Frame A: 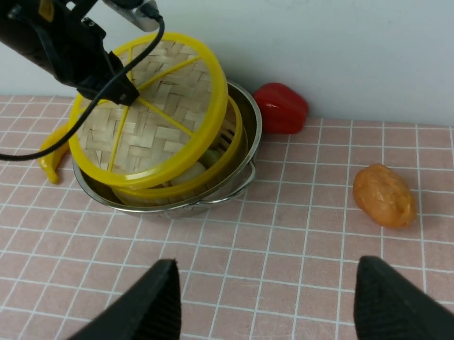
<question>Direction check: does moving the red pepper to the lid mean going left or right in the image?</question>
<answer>left</answer>
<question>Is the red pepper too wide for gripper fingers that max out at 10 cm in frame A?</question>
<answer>nope</answer>
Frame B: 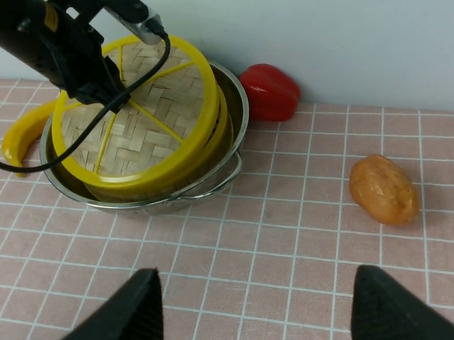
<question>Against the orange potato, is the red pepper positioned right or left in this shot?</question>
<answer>left</answer>
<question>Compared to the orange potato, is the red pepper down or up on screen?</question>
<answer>up</answer>
